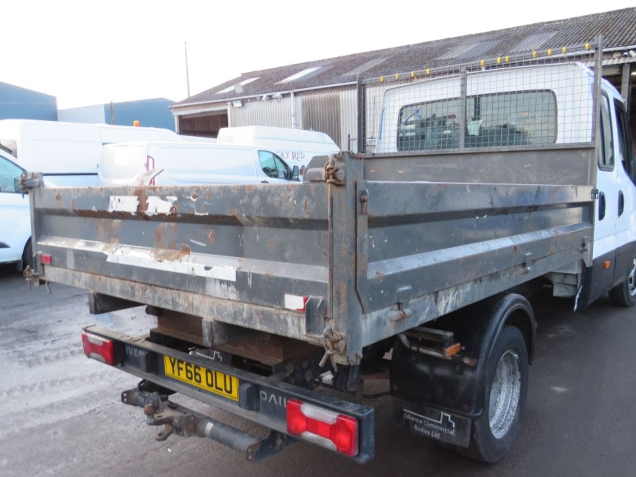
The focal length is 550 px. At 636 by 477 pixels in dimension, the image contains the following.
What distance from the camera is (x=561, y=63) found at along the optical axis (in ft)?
14.4

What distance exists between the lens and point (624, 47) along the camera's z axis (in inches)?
505

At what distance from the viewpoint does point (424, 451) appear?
3.33m

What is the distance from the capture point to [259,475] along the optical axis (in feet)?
10.2

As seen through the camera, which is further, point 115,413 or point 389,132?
point 389,132

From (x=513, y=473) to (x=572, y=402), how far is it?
1217mm

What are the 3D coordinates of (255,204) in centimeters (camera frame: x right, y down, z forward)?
(-25, -13, 219)

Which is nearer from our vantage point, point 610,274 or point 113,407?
point 113,407

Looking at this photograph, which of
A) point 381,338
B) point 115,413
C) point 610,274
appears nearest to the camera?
point 381,338

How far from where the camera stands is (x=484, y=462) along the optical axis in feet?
10.1

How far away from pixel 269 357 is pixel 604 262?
3536 mm

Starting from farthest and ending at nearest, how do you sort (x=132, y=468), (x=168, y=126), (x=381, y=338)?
(x=168, y=126) > (x=132, y=468) > (x=381, y=338)

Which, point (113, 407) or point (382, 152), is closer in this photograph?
point (113, 407)

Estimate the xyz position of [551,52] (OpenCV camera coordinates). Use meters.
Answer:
(1.85, -1.48, 4.32)

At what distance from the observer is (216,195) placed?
232cm

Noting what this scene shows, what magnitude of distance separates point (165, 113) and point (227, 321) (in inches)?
1195

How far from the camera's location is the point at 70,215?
3080 millimetres

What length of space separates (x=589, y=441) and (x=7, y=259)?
7846mm

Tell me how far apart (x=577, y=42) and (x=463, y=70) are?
450 inches

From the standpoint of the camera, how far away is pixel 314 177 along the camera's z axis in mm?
1938

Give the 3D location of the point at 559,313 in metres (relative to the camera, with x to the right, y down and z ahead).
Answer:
(2.87, 0.89, 6.39)

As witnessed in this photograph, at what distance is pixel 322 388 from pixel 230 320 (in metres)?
1.34

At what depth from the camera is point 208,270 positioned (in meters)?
2.38
